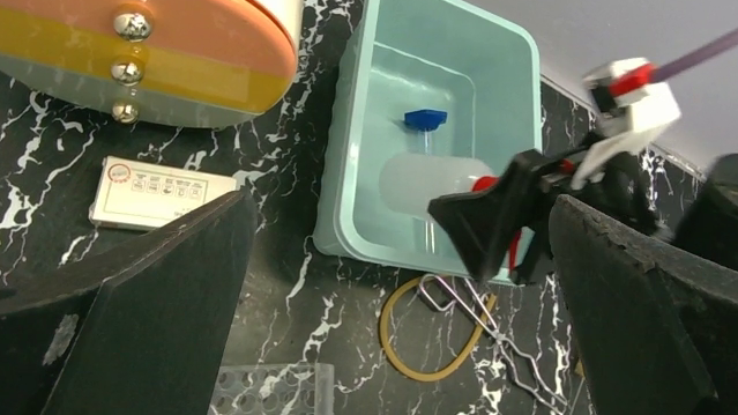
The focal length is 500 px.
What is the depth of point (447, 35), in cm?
57.2
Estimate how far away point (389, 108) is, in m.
0.62
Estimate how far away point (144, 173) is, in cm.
43.7
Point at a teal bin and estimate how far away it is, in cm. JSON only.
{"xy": [438, 56], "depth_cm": 59.7}
